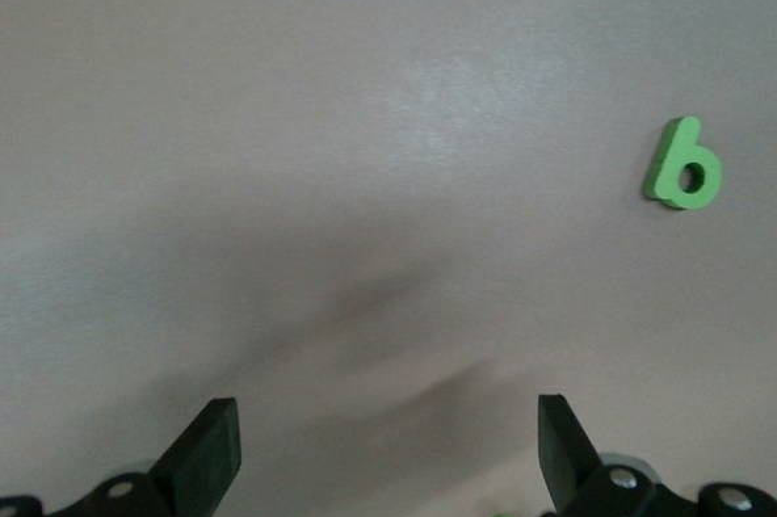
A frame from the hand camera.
> Does reaching the small green foam letter located at (x=680, y=154) mean moving the hand left or right?
Options: right | left
right
> I'd like to know the vertical offset, gripper frame, from my fingers' line to the small green foam letter located at (x=680, y=154).
Options: 8.0 cm down | 8.0 cm up
8.0 cm up
> So how far away from us is the small green foam letter located at (x=680, y=154) in this picture?
Options: 5.2 cm | 35.9 cm | 9.9 cm | 18.8 cm
18.8 cm
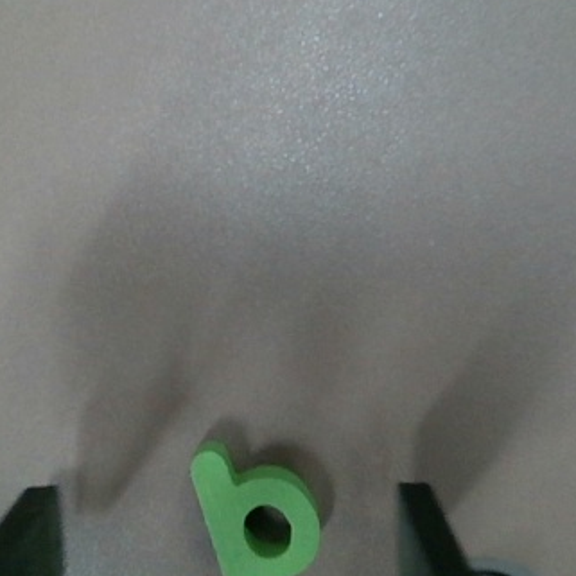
> I'd like to know the vertical offset, gripper frame, from my fingers' line to the small green foam letter. [centimeters]
0.7 cm down
> So how far away from us is the small green foam letter in this picture?
Options: 15.3 cm | 10.0 cm
15.3 cm
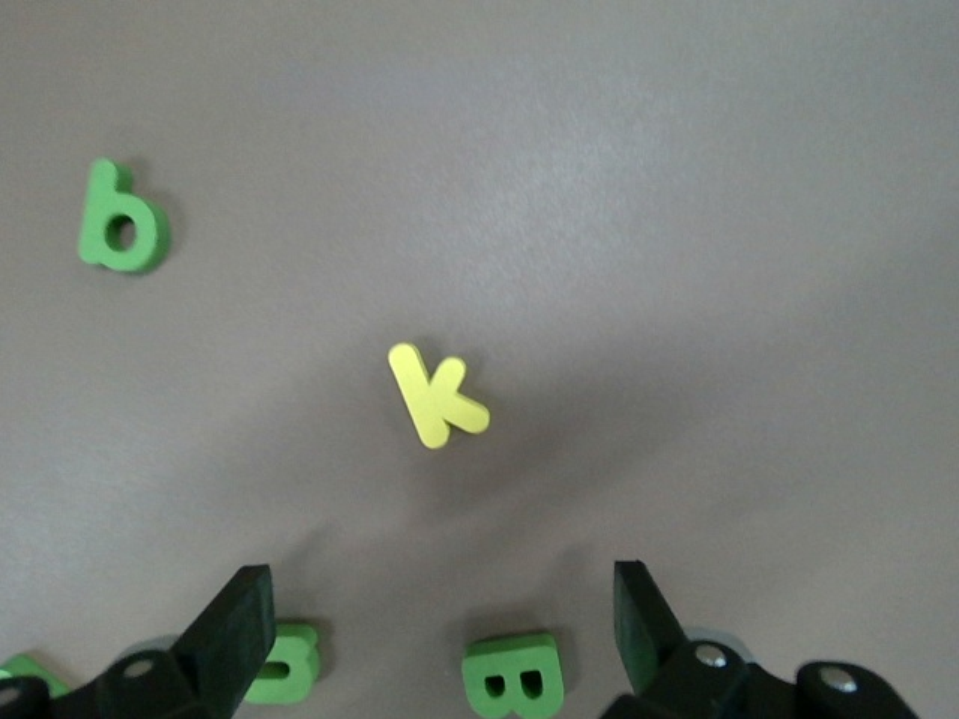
> I'd like to know the vertical offset, gripper frame, from my fingers' line to the small green foam letter located at (x=114, y=205).
Options: 10.6 cm up | 10.6 cm down
10.6 cm up
> So how far away from us is the small green foam letter located at (x=114, y=205) in this picture?
Options: 17.7 cm | 29.5 cm
17.7 cm
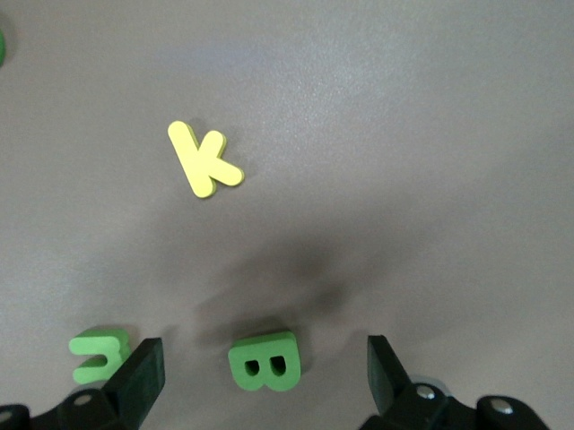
> I'd like to know the vertical offset, gripper frame, from my fingers' line to the small green letter located at (x=262, y=360). [centimeters]
0.4 cm down
> So how far away from us is the small green letter located at (x=262, y=360) in this picture?
Options: 9.5 cm | 15.5 cm | 5.8 cm | 3.6 cm
15.5 cm
